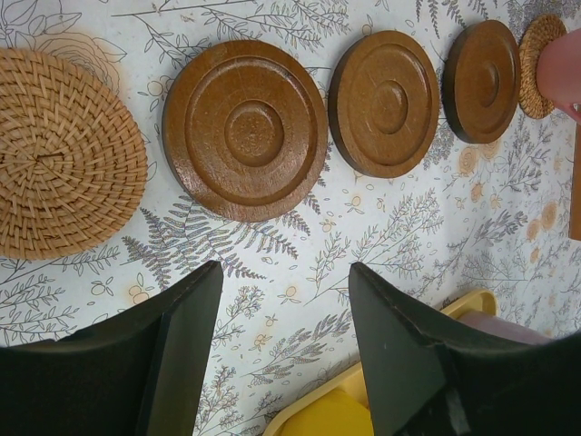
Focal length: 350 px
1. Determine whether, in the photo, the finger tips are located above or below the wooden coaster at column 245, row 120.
below
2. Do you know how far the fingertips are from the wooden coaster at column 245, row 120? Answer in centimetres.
11.1 cm
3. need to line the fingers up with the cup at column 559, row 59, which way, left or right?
right
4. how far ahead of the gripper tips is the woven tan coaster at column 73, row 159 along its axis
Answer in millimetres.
55 mm
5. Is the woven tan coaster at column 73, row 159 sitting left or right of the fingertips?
left
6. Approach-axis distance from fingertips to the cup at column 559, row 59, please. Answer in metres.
0.266 m
